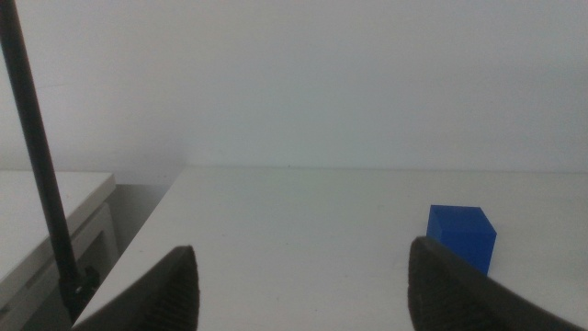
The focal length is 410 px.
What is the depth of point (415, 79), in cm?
60.2
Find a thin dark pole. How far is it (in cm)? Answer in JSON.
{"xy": [37, 156], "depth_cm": 43.7}
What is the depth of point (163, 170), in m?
0.69
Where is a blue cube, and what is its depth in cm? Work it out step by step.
Location: (461, 238)
Edge pixels: (431, 206), (493, 248)
Span in the image = √((493 − 431)² + (248 − 206)²) = 75 px
Real span ≈ 7.1 cm
Distance = focal length × real span ÷ span in the image = 410 × 7.1 ÷ 75 = 38.8 cm
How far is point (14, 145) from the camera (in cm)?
68.9
